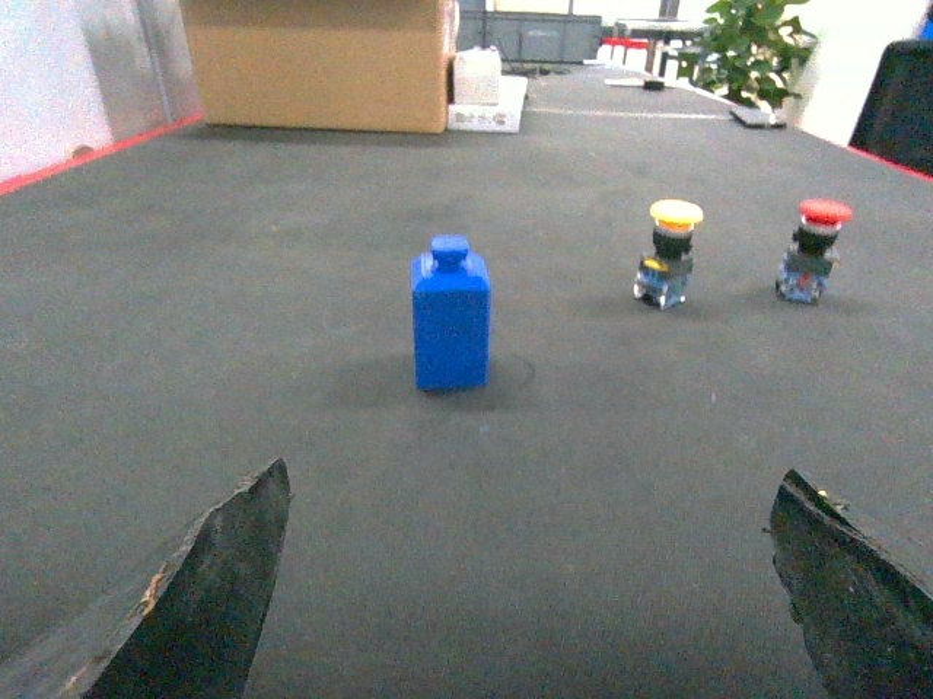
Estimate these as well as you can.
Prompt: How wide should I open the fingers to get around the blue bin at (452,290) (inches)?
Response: Around 1.8 inches

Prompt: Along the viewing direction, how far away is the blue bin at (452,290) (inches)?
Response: Around 13.5 inches

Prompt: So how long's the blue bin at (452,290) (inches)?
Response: Around 3.8 inches

